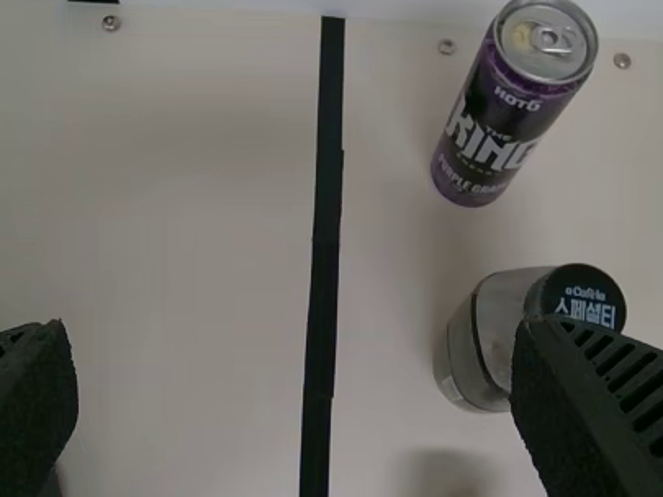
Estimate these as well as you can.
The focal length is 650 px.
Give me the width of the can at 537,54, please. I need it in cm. 5.3 centimetres
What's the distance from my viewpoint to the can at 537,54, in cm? 32.1 centimetres
